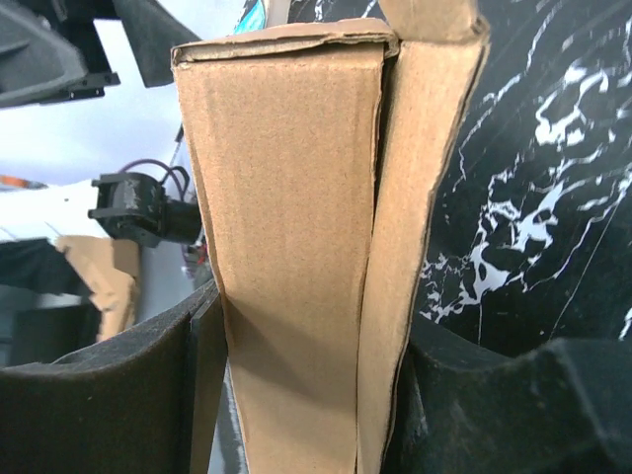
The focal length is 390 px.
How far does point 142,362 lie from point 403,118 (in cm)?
6.5

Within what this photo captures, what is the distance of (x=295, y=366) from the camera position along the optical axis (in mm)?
124

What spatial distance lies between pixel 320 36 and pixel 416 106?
0.092 feet

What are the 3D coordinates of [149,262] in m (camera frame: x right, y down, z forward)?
(-0.367, 0.047, 0.850)

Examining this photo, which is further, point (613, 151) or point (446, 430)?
point (613, 151)

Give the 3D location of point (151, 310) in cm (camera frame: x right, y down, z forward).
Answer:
(-33.2, 14.1, 77.8)

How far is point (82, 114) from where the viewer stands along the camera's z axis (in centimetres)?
70.8

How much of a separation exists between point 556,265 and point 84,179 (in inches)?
34.38

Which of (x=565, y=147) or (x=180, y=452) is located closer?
(x=180, y=452)

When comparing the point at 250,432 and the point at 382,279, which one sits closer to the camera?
the point at 382,279

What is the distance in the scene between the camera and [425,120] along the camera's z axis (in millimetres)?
62

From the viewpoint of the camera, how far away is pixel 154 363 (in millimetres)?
74

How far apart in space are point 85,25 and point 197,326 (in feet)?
0.957

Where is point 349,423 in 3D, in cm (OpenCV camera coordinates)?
(1.1, 6.2, 13.1)

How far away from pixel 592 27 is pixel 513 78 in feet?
0.135

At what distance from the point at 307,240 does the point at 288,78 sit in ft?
0.130

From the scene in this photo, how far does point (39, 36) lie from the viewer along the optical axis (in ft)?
0.632

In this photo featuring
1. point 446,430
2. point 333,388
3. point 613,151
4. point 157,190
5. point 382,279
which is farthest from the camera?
point 157,190

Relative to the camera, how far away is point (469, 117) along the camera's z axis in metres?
0.243

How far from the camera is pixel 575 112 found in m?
0.194

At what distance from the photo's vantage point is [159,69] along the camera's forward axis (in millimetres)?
292

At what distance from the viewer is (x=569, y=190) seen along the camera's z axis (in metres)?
0.190

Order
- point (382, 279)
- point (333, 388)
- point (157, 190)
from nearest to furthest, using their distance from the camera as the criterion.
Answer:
point (382, 279) → point (333, 388) → point (157, 190)
